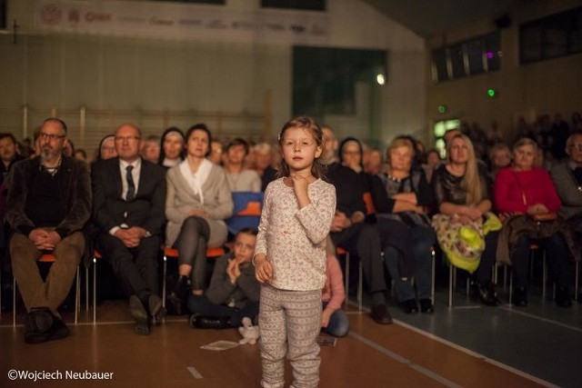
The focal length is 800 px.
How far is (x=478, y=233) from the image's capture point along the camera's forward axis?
635 cm

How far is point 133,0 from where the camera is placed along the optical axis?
14.5 m

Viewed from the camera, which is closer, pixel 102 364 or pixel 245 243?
pixel 102 364

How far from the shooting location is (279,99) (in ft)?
51.6

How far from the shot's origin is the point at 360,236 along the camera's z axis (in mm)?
6035

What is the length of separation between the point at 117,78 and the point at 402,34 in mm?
5896

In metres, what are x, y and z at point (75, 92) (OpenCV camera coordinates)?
(-3.90, -1.85, 14.46)

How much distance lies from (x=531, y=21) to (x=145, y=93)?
7154mm

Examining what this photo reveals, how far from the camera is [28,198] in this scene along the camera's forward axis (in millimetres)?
5617

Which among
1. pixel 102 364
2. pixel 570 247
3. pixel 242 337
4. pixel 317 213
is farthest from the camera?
pixel 570 247

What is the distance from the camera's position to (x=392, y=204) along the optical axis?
6324 millimetres

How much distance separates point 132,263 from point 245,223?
119cm

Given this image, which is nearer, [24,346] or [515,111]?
[24,346]

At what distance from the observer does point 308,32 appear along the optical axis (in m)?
15.8

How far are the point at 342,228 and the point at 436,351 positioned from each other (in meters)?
1.68

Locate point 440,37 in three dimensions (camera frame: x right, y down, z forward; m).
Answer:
(3.11, -3.26, 16.61)

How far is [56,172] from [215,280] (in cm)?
139

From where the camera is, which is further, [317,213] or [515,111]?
[515,111]

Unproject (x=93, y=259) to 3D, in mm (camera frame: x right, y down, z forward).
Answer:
(-1388, 460, 5602)

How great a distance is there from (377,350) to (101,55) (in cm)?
1124

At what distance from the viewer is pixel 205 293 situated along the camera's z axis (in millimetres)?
5551

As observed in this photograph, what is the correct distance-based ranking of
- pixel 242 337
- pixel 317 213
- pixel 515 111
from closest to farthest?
pixel 317 213 → pixel 242 337 → pixel 515 111

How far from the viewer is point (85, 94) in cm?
1447
